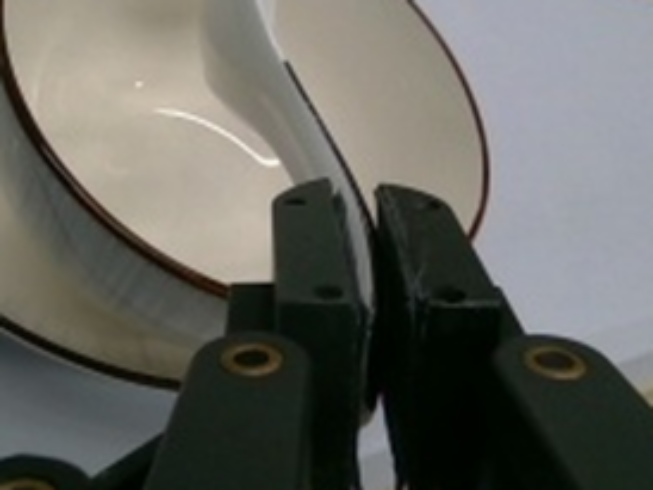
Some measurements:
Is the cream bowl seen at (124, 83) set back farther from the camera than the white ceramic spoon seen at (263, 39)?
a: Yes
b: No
a

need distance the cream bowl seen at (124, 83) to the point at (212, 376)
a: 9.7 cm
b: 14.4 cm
b

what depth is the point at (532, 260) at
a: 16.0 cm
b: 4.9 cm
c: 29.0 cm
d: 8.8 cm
c

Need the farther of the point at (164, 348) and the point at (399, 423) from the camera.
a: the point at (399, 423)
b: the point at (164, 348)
b

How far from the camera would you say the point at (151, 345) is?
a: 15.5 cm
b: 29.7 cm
a

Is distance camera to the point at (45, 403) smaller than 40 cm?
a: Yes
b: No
a

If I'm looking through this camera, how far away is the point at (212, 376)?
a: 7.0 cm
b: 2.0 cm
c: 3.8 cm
a

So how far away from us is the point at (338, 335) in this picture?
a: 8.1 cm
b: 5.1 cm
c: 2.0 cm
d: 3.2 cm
a

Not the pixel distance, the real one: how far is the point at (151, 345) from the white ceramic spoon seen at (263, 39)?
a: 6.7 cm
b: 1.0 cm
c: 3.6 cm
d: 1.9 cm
a

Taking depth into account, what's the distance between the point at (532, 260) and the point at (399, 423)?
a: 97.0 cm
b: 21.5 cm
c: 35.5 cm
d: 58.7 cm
b

